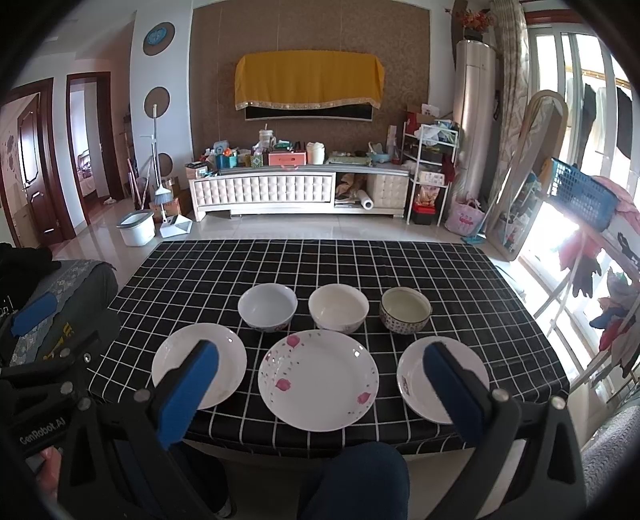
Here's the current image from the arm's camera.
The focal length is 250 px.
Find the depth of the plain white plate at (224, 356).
Around 37.9 centimeters.

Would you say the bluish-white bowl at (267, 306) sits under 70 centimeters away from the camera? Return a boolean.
True

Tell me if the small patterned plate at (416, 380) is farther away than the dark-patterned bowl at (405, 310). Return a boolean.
False

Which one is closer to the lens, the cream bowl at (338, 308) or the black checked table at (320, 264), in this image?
The cream bowl.

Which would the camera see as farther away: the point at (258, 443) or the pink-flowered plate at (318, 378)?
The pink-flowered plate at (318, 378).

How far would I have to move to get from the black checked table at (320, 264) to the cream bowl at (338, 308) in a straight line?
Around 19.1 centimeters.

